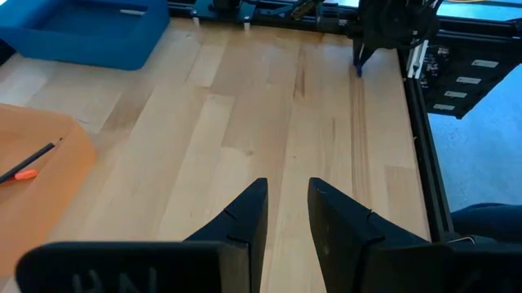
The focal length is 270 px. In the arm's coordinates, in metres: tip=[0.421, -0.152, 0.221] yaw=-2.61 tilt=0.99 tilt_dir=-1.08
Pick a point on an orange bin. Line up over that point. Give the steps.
Orange bin: pixel (35, 198)
Going straight down, the gripper lands at: (261, 286)
Gap right in the picture: about -0.255 m
Gap up in the picture: about 0.080 m
Picture right, in the arm's axes = (cos(yaw), sin(yaw)) = (cos(-2.61), sin(-2.61)) = (-0.862, -0.507)
Picture up, in the arm's axes = (-sin(yaw), cos(yaw)) = (0.507, -0.862)
Move = gap right * picture right + gap up * picture up = -0.255 * (-0.862, -0.507) + 0.080 * (0.507, -0.862) = (0.260, 0.060) m
New position = tip + move = (0.421, -0.152) + (0.260, 0.060) = (0.681, -0.092) m
Distance to move = sqrt(0.260^2 + 0.060^2) = 0.267 m
Lined up before moving (within 0.02 m)? 0.267 >= 0.02, so no
